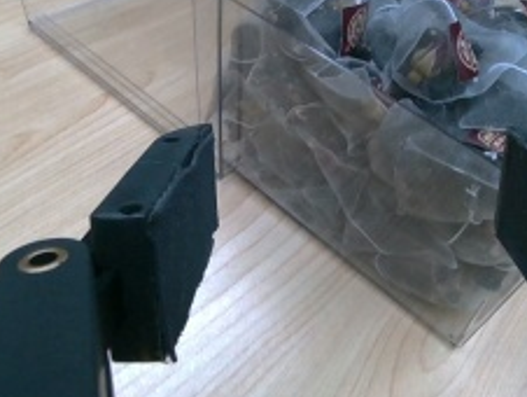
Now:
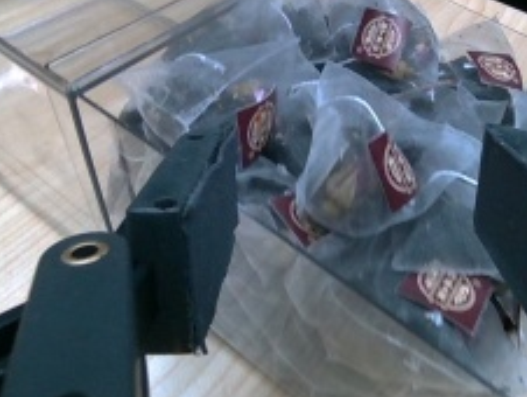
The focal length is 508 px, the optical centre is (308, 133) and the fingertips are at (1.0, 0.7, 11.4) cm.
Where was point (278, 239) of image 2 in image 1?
[373, 96]
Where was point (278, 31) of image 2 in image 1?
out of view
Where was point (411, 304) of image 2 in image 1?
[473, 147]
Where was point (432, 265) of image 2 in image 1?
[489, 126]
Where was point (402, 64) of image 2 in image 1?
[464, 3]
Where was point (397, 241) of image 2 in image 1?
[460, 112]
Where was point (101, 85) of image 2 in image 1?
out of view
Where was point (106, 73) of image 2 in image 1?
out of view
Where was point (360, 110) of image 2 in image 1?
[440, 8]
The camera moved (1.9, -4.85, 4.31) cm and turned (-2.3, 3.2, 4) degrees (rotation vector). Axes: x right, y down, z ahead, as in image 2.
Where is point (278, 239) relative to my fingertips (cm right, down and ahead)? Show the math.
In image 1: (373, 96)
Lens distortion: small
With the camera's turn undone = (373, 96) rotated by (2.3, -3.2, -4) degrees = (341, 72)
Parallax in y = 72 - 239 = -167 px
Pixels from centre = 72 - 133 = -61 px
Depth = (focal length * move down - pixels from centre * move ahead) / parallax = (508 * (-4.85) - (-61) * 4.31) / (-167) = (-2463.8 - (-262.91)) / (-167) = -2200.89 / (-167) = 13.2 cm
Right of the camera = (x - centre x) * depth / focal length = (278 - 308) * 13.2 / 508 = -0.8 cm
Down from the camera = (y - centre y) * depth / focal length = (239 - 133) * 13.2 / 508 = 2.8 cm
Offset = (right, down, depth) - fingertips = (-0.8, 2.8, 13.2) - (1.0, 0.7, 11.4) = (-1.8, 2.1, 1.8) cm
Between the fingers? no
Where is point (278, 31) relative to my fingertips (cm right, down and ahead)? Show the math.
In image 1: out of view, so can't triangulate
Estimated depth: about 18.2 cm
Right of the camera = (x - centre x) * depth / focal length = (278 - 308) * 18.2 / 508 = -1.1 cm
Down from the camera = (y - centre y) * depth / focal length = (31 - 133) * 18.2 / 508 = -3.7 cm
Offset = (right, down, depth) - fingertips = (-1.1, -3.7, 18.2) - (1.0, 0.7, 11.4) = (-2.1, -4.4, 6.8) cm
Between the fingers? no
